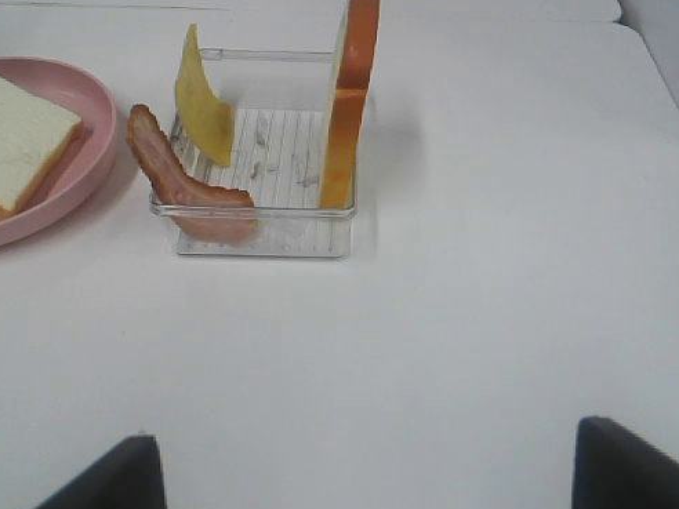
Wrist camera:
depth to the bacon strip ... 450 millimeters
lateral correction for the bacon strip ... left by 112 millimeters
